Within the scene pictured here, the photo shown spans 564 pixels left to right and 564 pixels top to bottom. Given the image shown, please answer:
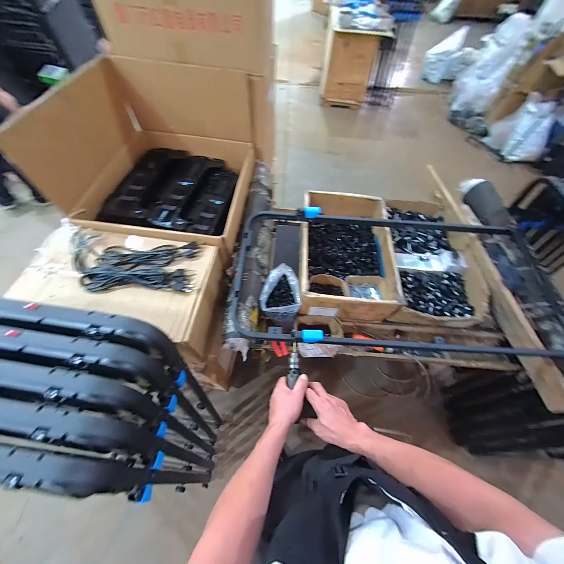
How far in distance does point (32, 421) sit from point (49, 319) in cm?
20.2

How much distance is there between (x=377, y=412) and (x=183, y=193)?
1561 mm

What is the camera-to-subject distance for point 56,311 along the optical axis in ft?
1.748

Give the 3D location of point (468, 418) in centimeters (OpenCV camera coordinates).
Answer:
(108.6, 79.5, 140.2)

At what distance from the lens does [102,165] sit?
931 mm

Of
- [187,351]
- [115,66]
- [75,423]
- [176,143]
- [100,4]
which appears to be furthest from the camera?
[176,143]

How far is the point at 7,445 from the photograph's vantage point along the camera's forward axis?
41.0 centimetres

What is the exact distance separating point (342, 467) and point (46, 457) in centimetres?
51.0

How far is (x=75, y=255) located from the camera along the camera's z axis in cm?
76.4

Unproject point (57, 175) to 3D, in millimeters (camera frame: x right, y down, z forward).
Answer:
(-708, -338, 761)

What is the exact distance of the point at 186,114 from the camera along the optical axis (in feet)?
3.368

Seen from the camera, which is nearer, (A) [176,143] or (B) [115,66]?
(B) [115,66]

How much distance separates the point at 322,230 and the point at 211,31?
0.811m

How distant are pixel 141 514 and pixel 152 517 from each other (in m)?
0.057

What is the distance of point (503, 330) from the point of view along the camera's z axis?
0.895 metres

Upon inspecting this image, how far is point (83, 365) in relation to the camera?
49.2 centimetres

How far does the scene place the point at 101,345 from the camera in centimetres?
50.4

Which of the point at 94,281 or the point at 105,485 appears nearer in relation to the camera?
the point at 105,485

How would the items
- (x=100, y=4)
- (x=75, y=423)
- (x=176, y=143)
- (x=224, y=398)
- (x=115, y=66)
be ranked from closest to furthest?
(x=75, y=423)
(x=100, y=4)
(x=115, y=66)
(x=176, y=143)
(x=224, y=398)

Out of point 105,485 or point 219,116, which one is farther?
point 219,116

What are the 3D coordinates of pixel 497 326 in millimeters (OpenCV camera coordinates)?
(822, 171, 919)

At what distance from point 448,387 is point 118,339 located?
1743 mm

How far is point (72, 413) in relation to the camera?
439 mm
